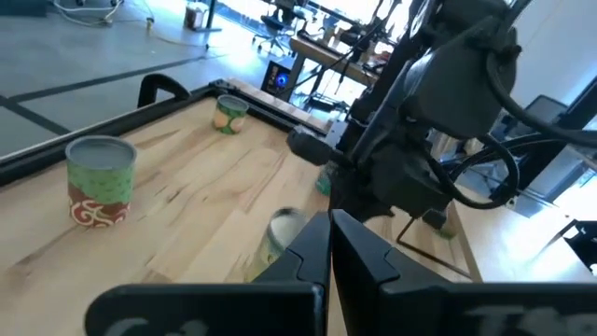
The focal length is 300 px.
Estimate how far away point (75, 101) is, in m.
2.025
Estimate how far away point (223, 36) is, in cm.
474.7
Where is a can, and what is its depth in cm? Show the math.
Position in the image: (100, 154)
Endpoints: (100, 135), (100, 226)
Span in pixels = 226 - 135 = 91 px
Physical span ~ 10.4 cm
Depth = focal length * physical span / span in pixels = 300 * 10.4 / 91 = 34.3 cm
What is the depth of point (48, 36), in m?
2.619
